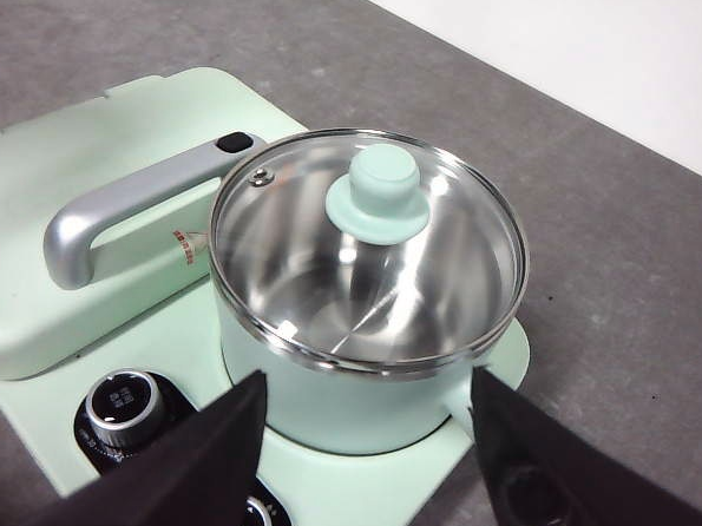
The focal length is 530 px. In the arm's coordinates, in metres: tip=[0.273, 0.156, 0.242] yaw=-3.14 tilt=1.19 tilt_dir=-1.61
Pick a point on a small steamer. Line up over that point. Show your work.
Small steamer: at (347, 390)
Going straight down, the gripper lands: below the image
Error right in the image ≈ 0.000 m
Error up in the image ≈ 0.055 m
Image right, in the arm's axes = (cos(yaw), sin(yaw)) = (cos(-3.14), sin(-3.14)) = (-1.000, -0.002)
Image up, in the arm's axes = (-sin(yaw), cos(yaw)) = (0.002, -1.000)
Move = error right * image right + error up * image up = 0.000 * (-1.000, -0.002) + 0.055 * (0.002, -1.000) = (0.000, -0.055) m
Target = tip + move = (0.273, 0.156) + (0.000, -0.055) = (0.273, 0.101) m
Distance to move = sqrt(0.000^2 + (-0.055)^2) = 0.055 m
Lined up to begin with (within 0.02 m)? 0.055 >= 0.02, so no
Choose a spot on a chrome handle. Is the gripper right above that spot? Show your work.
Chrome handle: at (123, 208)
Going straight down, the gripper lands: below the image
Error right in the image ≈ -0.121 m
Error up in the image ≈ 0.149 m
Image right, in the arm's axes = (cos(yaw), sin(yaw)) = (cos(-3.14), sin(-3.14)) = (-1.000, -0.002)
Image up, in the arm's axes = (-sin(yaw), cos(yaw)) = (0.002, -1.000)
Move = error right * image right + error up * image up = -0.121 * (-1.000, -0.002) + 0.149 * (0.002, -1.000) = (0.121, -0.149) m
Target = tip + move = (0.273, 0.156) + (0.121, -0.149) = (0.394, 0.007) m
Distance to move = sqrt(0.121^2 + (-0.149)^2) = 0.192 m
Lined up (within 0.02 m)? 0.192 >= 0.02, so no
